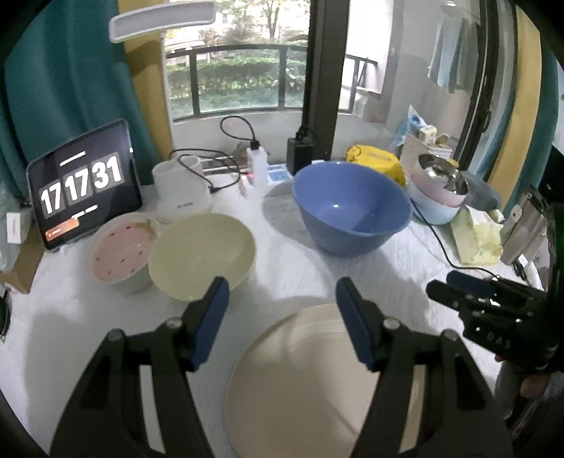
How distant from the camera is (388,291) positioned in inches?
9.84

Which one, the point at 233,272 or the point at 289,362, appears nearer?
the point at 289,362

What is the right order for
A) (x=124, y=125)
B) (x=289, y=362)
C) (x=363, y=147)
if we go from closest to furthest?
(x=289, y=362) < (x=124, y=125) < (x=363, y=147)

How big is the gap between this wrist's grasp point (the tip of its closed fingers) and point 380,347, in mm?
76

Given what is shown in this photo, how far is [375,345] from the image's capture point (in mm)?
66

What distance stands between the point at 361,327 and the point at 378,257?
0.244 metres

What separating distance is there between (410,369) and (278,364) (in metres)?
0.172

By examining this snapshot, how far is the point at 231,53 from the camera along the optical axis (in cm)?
36.0

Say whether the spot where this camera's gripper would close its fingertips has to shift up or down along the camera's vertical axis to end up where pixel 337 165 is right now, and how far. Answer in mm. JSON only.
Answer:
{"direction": "up", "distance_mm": 132}

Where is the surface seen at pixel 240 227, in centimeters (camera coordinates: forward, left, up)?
(24.3, 4.4, 0.0)

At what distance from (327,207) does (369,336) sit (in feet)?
0.925

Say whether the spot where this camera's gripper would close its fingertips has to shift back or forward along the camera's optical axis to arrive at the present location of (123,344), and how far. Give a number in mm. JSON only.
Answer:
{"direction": "back", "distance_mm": 74}

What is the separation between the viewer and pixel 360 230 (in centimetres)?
31.7

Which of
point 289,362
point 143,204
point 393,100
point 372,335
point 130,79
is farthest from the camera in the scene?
point 393,100

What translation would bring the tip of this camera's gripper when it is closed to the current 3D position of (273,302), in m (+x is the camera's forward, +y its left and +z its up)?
(0.111, 0.008, -0.052)

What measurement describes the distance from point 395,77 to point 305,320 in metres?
0.688

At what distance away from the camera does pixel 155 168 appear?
0.323 meters

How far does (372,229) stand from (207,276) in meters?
0.245

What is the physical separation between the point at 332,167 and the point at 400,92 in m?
0.490

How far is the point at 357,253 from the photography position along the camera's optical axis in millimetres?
263

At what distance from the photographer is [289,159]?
0.389 metres

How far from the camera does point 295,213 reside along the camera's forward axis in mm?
358

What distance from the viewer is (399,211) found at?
265 mm

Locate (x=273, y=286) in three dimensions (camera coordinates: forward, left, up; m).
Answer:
(0.256, 0.008, -0.072)

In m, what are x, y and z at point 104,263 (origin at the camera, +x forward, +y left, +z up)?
(0.223, 0.243, -0.050)

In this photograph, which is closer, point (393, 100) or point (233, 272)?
point (233, 272)

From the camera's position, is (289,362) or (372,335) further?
(289,362)
